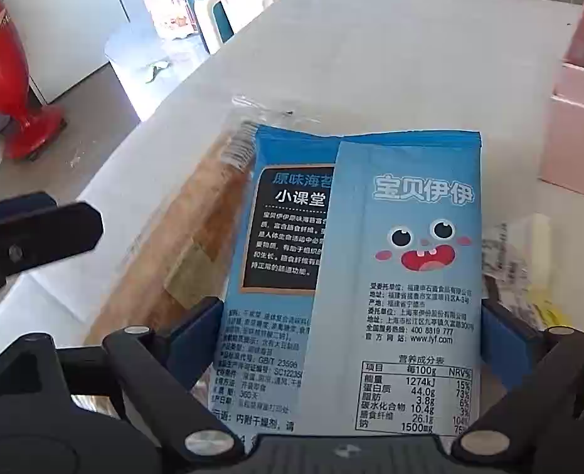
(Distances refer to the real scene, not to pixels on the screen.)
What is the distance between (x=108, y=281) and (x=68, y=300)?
28 mm

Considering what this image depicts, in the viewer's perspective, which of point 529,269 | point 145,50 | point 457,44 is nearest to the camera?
point 529,269

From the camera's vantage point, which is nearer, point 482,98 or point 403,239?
point 403,239

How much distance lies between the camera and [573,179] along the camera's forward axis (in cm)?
18.7

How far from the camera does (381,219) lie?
12.8 centimetres

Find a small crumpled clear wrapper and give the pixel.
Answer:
(517, 256)

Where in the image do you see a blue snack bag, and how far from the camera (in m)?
(379, 249), 0.125 m

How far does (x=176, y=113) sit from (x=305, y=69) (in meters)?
0.097

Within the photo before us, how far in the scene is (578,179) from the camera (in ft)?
0.609

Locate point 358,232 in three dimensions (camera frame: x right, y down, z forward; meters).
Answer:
(0.018, -0.001, 0.129)

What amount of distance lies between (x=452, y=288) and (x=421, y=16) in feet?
0.911

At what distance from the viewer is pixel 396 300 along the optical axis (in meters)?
0.120

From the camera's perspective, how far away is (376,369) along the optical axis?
0.382ft

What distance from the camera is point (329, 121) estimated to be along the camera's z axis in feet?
0.878

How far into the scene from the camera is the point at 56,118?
140.0 cm

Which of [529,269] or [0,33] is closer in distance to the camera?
[529,269]

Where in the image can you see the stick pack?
(191, 249)

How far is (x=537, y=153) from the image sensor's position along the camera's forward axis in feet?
0.697

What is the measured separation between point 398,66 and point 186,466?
0.924 ft

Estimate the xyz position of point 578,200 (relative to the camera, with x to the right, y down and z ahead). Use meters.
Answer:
(0.133, -0.015, 0.189)
